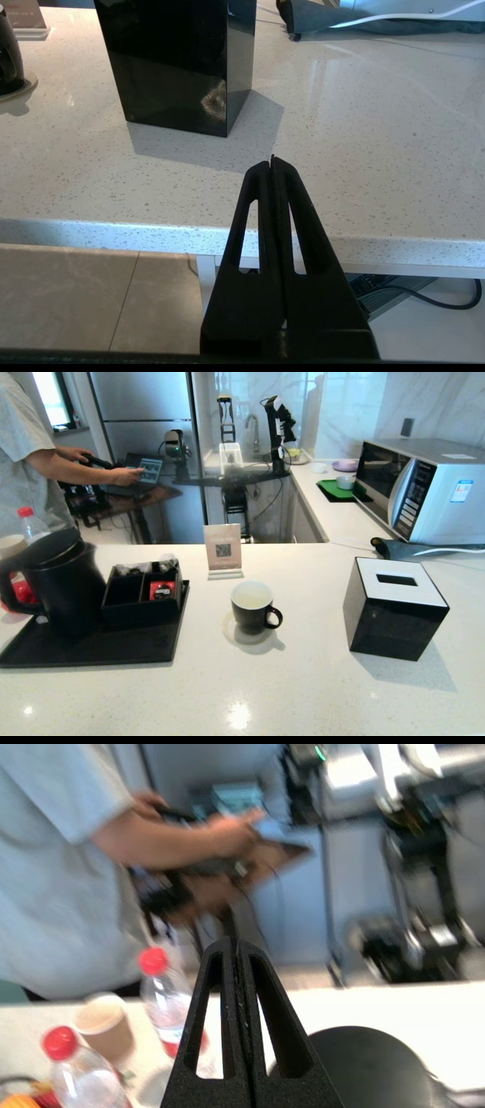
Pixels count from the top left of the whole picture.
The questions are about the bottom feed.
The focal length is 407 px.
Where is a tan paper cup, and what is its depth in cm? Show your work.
Pixel: (103, 1034)
Edge pixels: (85, 1002), (134, 1051)
Span in the image = √((134 - 85)² + (1051 - 1002)²) = 69 px
Physical span ≈ 10.5 cm
Depth = focal length · physical span / span in the image = 407 · 10.5 / 69 = 61.9 cm
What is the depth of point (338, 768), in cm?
145.5
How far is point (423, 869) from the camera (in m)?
1.32
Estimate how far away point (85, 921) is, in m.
0.78
